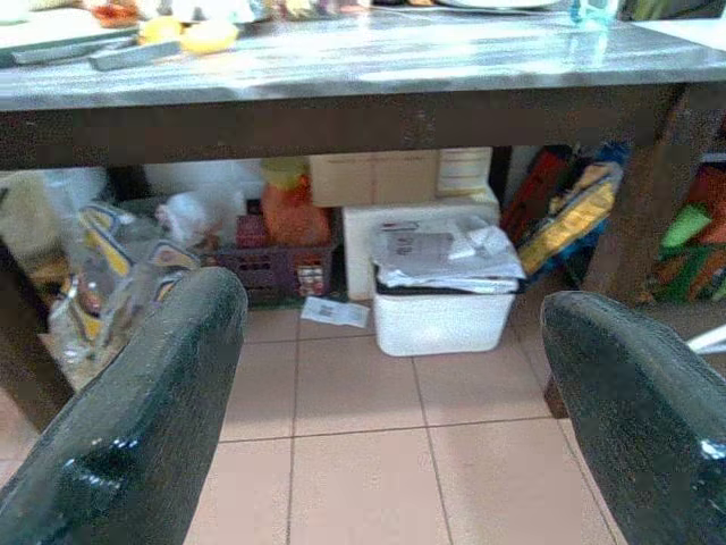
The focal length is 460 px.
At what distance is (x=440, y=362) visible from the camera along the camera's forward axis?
43.29 inches

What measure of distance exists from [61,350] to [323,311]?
2.041 ft

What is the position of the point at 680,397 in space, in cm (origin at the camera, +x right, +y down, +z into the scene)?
(4.3, 1.7, 6.3)

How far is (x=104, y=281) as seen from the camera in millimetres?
1039

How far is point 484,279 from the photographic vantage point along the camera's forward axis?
0.962m

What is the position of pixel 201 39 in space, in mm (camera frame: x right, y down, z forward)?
(-213, -303, 600)

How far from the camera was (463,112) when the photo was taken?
0.558 meters

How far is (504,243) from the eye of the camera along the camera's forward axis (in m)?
1.021

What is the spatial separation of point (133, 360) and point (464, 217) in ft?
3.556

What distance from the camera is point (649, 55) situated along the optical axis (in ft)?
1.835

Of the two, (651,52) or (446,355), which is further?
(446,355)

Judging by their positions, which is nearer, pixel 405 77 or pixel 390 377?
pixel 405 77

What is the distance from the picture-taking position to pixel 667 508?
0.065 metres

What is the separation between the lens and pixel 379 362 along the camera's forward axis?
3.626 ft

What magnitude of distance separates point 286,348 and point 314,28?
0.716 metres

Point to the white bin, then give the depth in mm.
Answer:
(441, 307), 1011 mm

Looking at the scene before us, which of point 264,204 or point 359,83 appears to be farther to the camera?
point 264,204

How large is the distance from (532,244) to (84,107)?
94.9 cm
